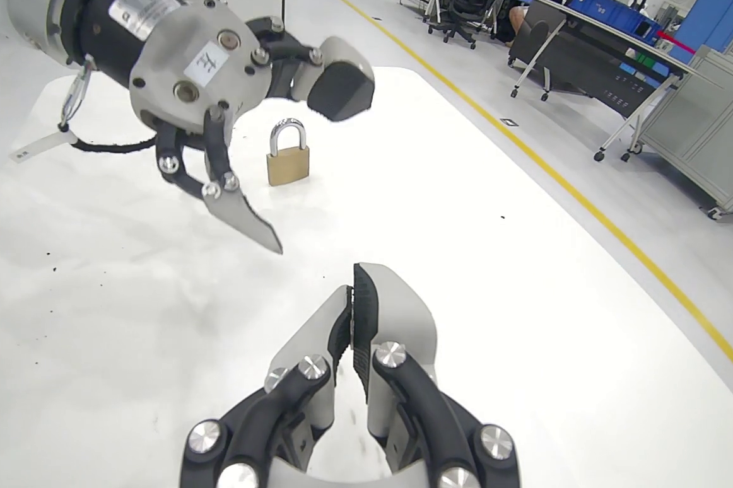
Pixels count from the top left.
check: width of the brass padlock at column 288, row 157 < 2 cm?
=> no
How far does the brass padlock at column 288, row 157 extend at its longest? A rough figure will do.
=> around 6 cm
Estimate the true distance between the white tag at column 37, row 149 and the brass padlock at column 288, row 157. A rough figure will do.
=> around 29 cm
